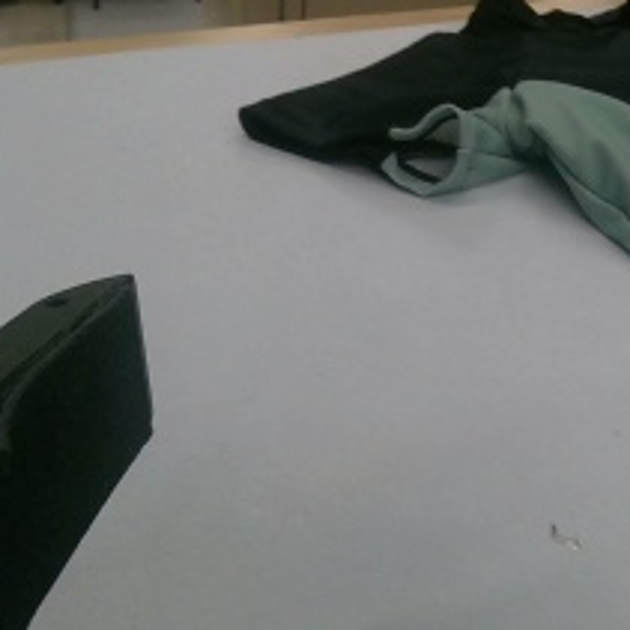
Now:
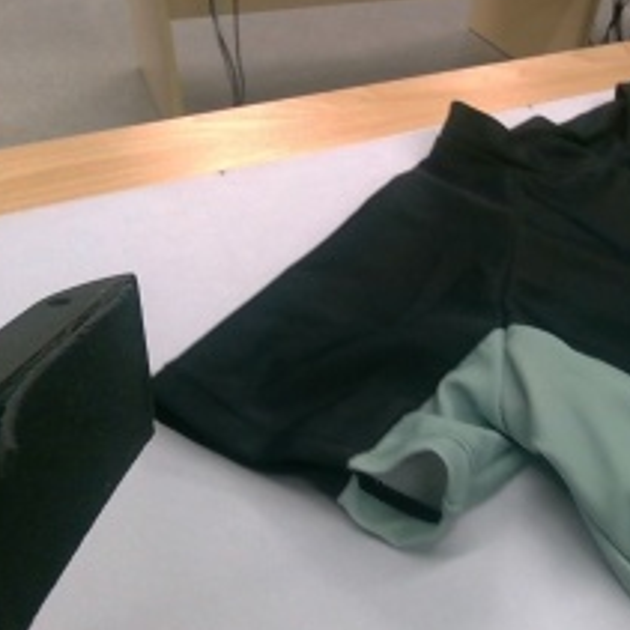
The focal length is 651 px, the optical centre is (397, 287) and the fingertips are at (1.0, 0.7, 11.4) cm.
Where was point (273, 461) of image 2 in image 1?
[333, 143]
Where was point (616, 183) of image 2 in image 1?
[616, 34]
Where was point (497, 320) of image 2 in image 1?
[507, 85]
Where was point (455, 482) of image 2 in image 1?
[465, 131]
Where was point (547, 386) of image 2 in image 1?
[540, 97]
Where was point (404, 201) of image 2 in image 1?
[439, 45]
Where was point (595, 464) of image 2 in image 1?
[568, 128]
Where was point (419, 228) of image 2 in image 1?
[451, 56]
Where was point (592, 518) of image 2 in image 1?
[567, 165]
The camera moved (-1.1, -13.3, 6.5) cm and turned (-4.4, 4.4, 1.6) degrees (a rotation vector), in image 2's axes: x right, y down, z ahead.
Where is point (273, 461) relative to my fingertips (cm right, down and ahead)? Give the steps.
Same point in image 1: (333, 143)
Lens distortion: small
With the camera's turn undone = (333, 143) rotated by (4.4, -4.4, -1.6) degrees = (275, 90)
Shift in y = 90 - 461 = -371 px
Pixels from centre = 90 - 287 = -197 px
Depth = (focal length * move down - pixels from centre * move ahead) / shift = (651 * (-13.3) - (-197) * 6.5) / (-371) = (-8658.3 - (-1280.5)) / (-371) = -7377.8 / (-371) = 19.9 cm
Right of the camera = (x - centre x) * depth / focal length = (273 - 397) * 19.9 / 651 = -3.8 cm
Down from the camera = (y - centre y) * depth / focal length = (461 - 287) * 19.9 / 651 = 5.3 cm
Offset = (right, down, depth) - fingertips = (-3.8, 5.3, 19.9) - (1.0, 0.7, 11.4) = (-4.8, 4.6, 8.5) cm
Between the fingers? no
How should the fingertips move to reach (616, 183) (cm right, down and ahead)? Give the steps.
Same point in image 1: (616, 34)
Lens distortion: small
With the camera's turn undone = (616, 34) rotated by (4.4, -4.4, -1.6) degrees = (560, -24)
Shift in y = -24 - 183 = -207 px
Pixels from centre = -24 - 287 = -311 px
Depth = (focal length * move down - pixels from centre * move ahead) / shift = (651 * (-13.3) - (-311) * 6.5) / (-207) = (-8658.3 - (-2021.5)) / (-207) = -6636.8 / (-207) = 32.1 cm
Right of the camera = (x - centre x) * depth / focal length = (616 - 397) * 32.1 / 651 = 10.8 cm
Down from the camera = (y - centre y) * depth / focal length = (183 - 287) * 32.1 / 651 = -5.1 cm
Offset = (right, down, depth) - fingertips = (10.8, -5.1, 32.1) - (1.0, 0.7, 11.4) = (9.8, -5.8, 20.7) cm
Between the fingers? no
